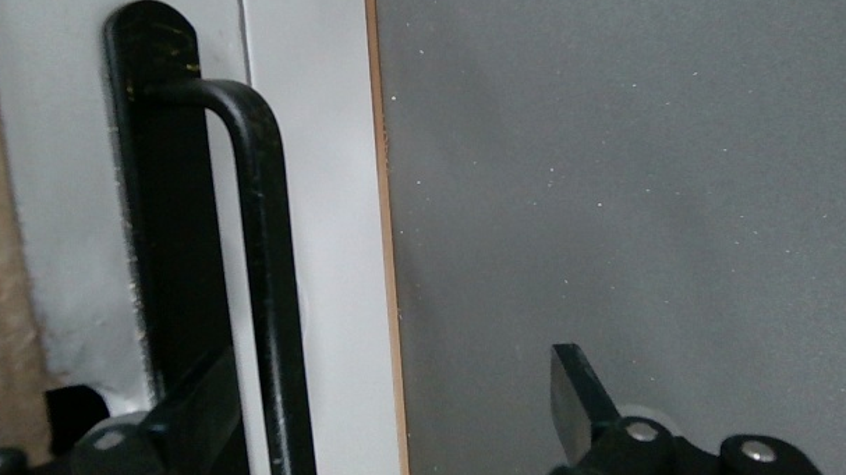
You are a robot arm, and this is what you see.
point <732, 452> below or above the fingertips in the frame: below
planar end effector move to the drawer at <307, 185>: 3.9 centimeters left and 5.4 centimeters up
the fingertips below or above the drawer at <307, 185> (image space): below
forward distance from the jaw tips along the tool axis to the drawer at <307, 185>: 5.8 centimeters
